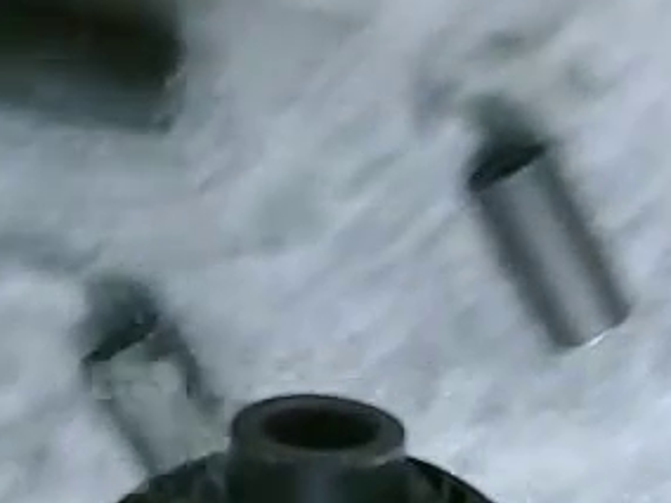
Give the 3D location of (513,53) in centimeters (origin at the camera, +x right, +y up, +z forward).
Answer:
(3.2, 3.5, 18.9)

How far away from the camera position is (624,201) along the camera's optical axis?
19.6 cm

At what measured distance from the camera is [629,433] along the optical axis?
0.203 m

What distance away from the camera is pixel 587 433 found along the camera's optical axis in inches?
7.98

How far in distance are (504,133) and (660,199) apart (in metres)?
0.032

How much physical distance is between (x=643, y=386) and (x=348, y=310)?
0.194 ft

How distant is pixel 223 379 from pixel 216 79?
54mm

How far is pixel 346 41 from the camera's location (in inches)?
7.34

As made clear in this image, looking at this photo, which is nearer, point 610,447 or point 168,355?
point 168,355

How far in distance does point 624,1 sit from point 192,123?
7.9 centimetres

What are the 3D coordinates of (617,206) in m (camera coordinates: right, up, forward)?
(0.052, 0.008, 0.196)

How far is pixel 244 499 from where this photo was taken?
11.1 cm

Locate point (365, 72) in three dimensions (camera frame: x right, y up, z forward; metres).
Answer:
(0.005, 0.031, 0.188)

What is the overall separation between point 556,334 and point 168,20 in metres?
0.087

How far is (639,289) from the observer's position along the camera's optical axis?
0.199 meters

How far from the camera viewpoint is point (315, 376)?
0.197 metres

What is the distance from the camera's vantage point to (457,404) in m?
0.200

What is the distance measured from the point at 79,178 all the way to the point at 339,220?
1.81 inches

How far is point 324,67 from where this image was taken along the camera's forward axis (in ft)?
0.613
